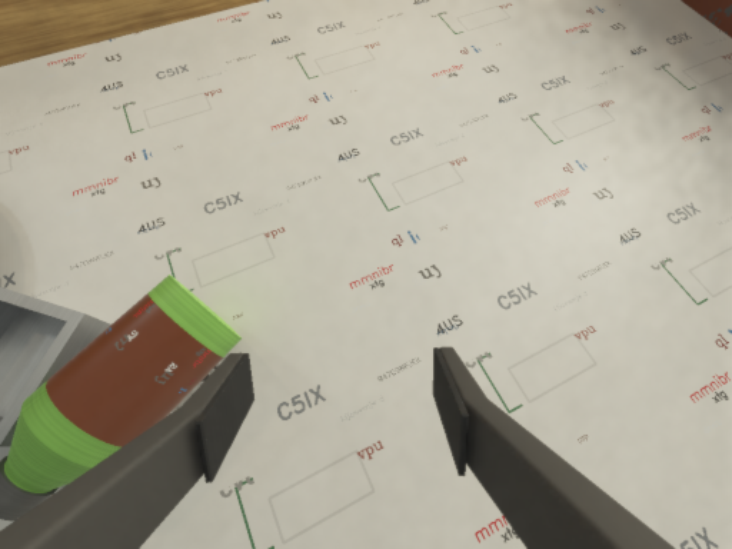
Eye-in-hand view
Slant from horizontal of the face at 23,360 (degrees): 0
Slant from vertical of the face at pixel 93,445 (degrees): 40
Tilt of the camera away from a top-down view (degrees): 23
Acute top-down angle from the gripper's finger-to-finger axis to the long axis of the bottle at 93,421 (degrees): 49
